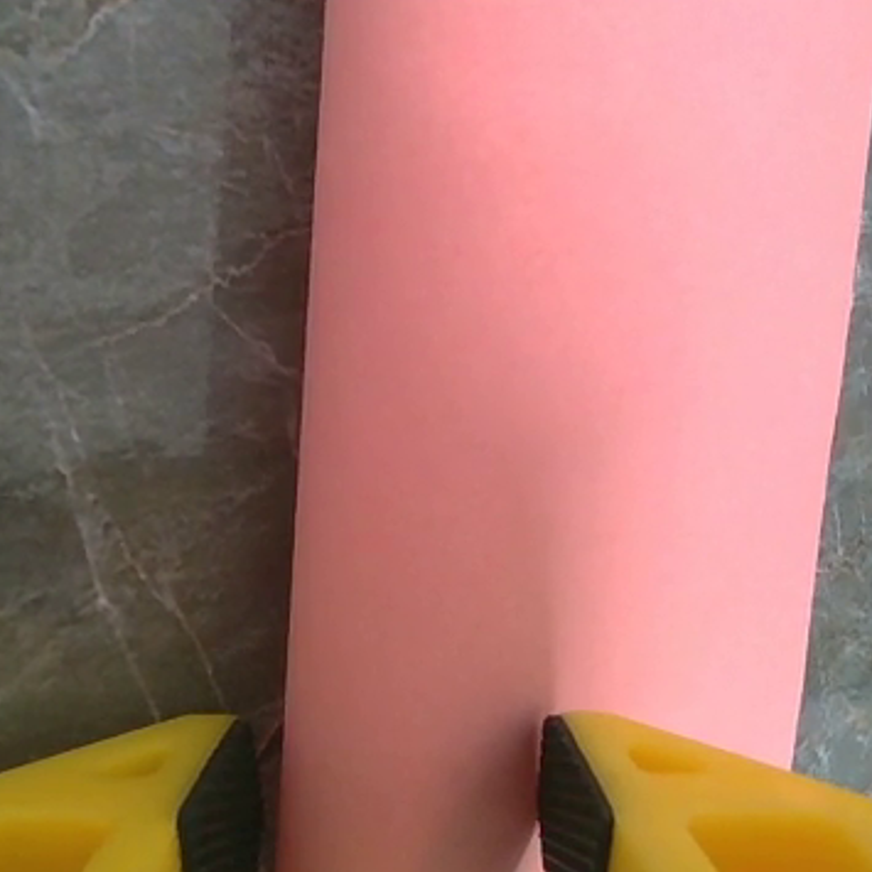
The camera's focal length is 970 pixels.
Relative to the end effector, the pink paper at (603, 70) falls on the right.
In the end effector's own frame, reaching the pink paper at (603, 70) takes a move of 0.020 m right, 0.060 m up and 0.029 m forward.
